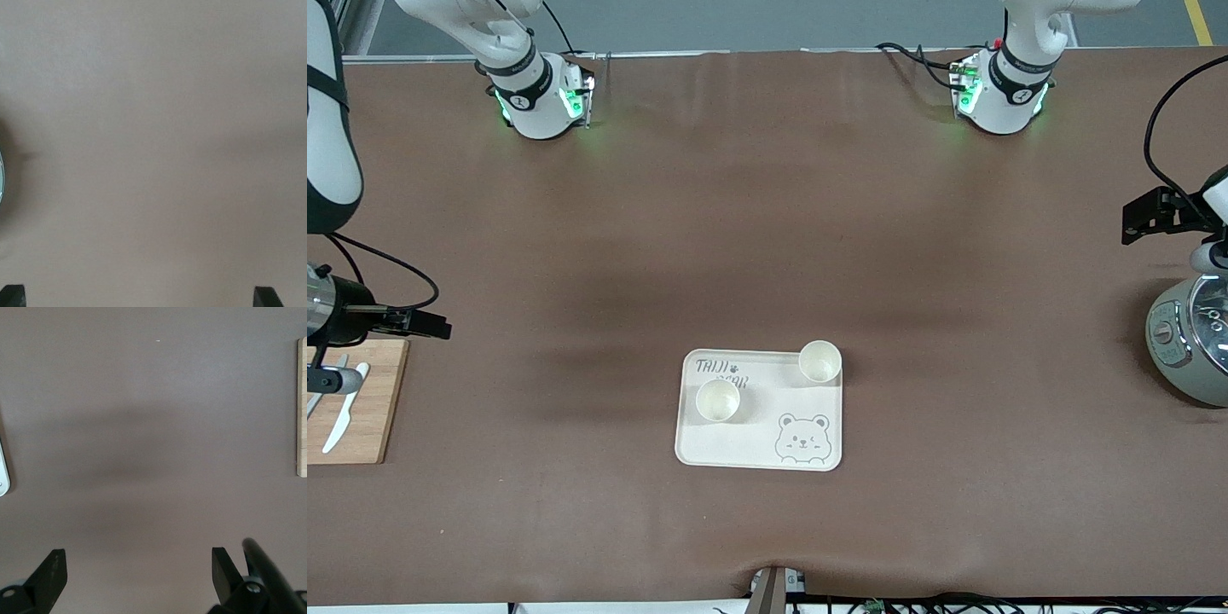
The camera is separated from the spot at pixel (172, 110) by 57 centimetres.
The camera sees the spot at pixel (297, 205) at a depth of 60 centimetres.
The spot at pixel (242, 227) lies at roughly 61 centimetres from the camera.
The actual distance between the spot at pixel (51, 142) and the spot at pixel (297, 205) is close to 39 centimetres.
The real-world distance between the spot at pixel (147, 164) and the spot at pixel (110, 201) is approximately 8 centimetres.
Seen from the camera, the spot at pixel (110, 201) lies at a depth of 61 centimetres.
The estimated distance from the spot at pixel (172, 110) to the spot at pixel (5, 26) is 27 centimetres.
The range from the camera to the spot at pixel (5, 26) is 56 centimetres.
